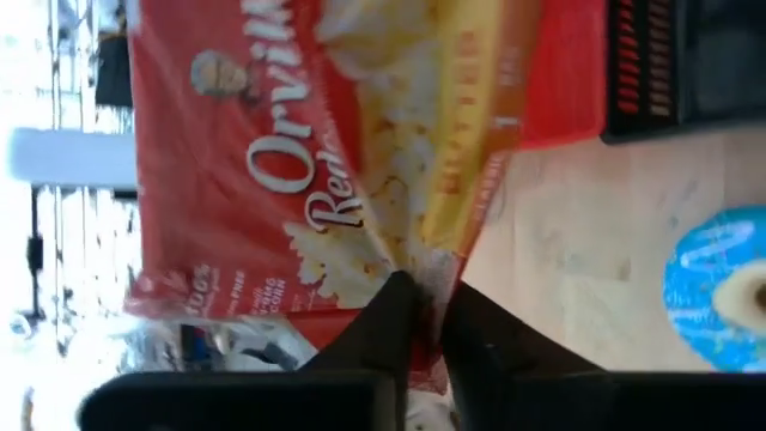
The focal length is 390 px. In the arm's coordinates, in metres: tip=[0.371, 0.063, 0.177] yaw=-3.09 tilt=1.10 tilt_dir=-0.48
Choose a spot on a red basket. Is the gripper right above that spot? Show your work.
Red basket: at (565, 117)
Going straight down, the gripper lands at: (683, 277)
Gap right in the picture ≈ -0.040 m
Gap up in the picture ≈ 0.090 m
Picture right, in the arm's axes = (cos(yaw), sin(yaw)) = (cos(-3.09), sin(-3.09)) = (-0.999, -0.052)
Picture up, in the arm's axes = (-sin(yaw), cos(yaw)) = (0.052, -0.999)
Move = gap right · picture right + gap up · picture up = -0.040 · (-0.999, -0.052) + 0.090 · (0.052, -0.999) = (0.045, -0.088) m
Goal = tip + move = (0.371, 0.063) + (0.045, -0.088) = (0.416, -0.025) m
Length of the move = √(0.045² + (-0.088)²) = 0.099 m
Lined up (within 0.02 m)? 0.099 ≥ 0.02, so no
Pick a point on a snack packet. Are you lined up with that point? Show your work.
Snack packet: at (272, 165)
Going straight down, the gripper lands at: (683, 277)
Gap right in the picture ≈ -0.023 m
Gap up in the picture ≈ 0.035 m
Picture right, in the arm's axes = (cos(yaw), sin(yaw)) = (cos(-3.09), sin(-3.09)) = (-0.999, -0.052)
Picture up, in the arm's axes = (-sin(yaw), cos(yaw)) = (0.052, -0.999)
Move = gap right · picture right + gap up · picture up = -0.023 · (-0.999, -0.052) + 0.035 · (0.052, -0.999) = (0.025, -0.034) m
Goal = tip + move = (0.371, 0.063) + (0.025, -0.034) = (0.396, 0.029) m
Length of the move = √(0.025² + (-0.034)²) = 0.042 m
Lined up (within 0.02 m)? 0.042 ≥ 0.02, so no
